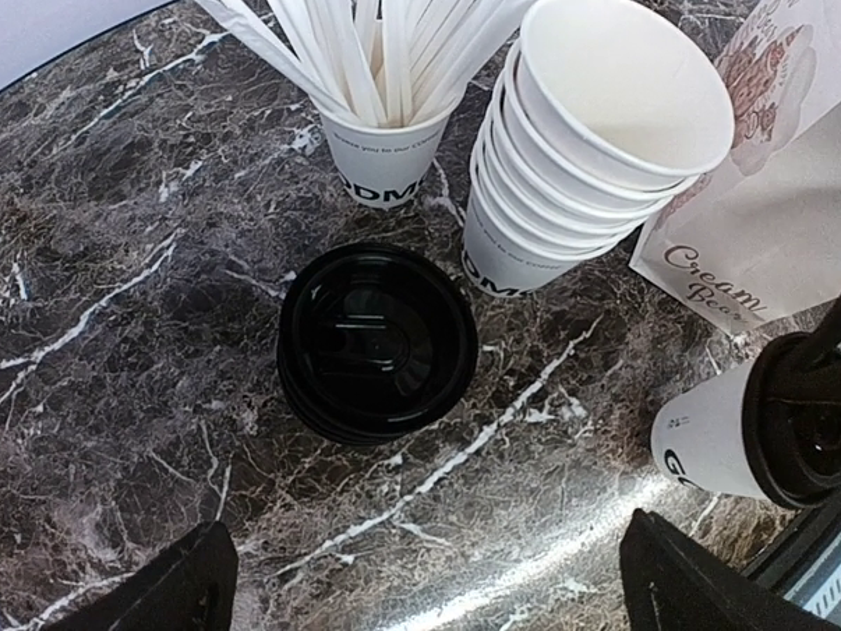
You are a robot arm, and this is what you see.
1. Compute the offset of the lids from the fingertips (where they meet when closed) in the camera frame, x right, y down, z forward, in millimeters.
(-22, -33, 128)
